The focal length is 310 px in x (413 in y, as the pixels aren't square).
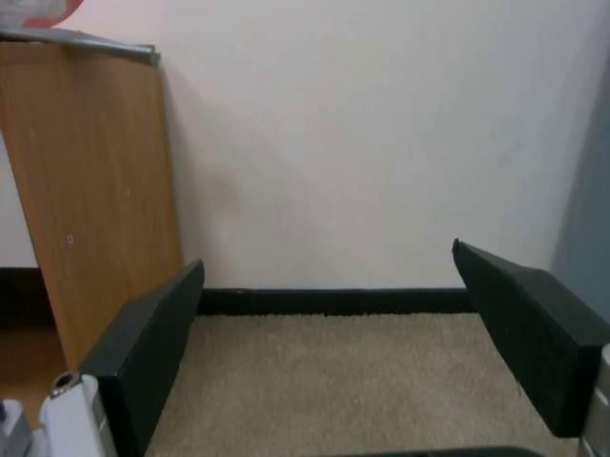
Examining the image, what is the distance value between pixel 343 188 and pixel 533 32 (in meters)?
0.399

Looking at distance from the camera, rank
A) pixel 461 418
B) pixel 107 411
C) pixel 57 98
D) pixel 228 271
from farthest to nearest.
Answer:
1. pixel 228 271
2. pixel 461 418
3. pixel 57 98
4. pixel 107 411

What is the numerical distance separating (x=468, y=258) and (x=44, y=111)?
15.47 inches

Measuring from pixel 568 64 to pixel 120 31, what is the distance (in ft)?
2.681

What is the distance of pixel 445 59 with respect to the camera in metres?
0.563

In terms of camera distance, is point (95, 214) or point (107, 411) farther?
point (95, 214)

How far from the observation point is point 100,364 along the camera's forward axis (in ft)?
0.242

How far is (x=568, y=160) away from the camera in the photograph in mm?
621

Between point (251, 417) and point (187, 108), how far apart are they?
0.437 metres

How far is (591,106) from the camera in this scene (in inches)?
23.21

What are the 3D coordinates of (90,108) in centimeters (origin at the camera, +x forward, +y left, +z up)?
(37.7, 26.4, 11.3)

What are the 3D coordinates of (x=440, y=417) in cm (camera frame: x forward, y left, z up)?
(52.7, -23.4, -24.3)

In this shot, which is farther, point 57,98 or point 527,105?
point 527,105

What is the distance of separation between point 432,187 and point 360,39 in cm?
26.5

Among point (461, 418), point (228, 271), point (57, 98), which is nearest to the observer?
point (57, 98)

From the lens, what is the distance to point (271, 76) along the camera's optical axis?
22.37 inches

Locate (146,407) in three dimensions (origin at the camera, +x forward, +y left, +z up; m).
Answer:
(0.081, 0.042, -0.035)

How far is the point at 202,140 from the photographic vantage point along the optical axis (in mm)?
601

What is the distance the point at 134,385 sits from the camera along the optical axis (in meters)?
0.076

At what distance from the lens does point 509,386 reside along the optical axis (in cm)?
57.4

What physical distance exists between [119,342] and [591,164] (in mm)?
797

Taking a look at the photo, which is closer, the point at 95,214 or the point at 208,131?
the point at 95,214

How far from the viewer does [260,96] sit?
1.898ft
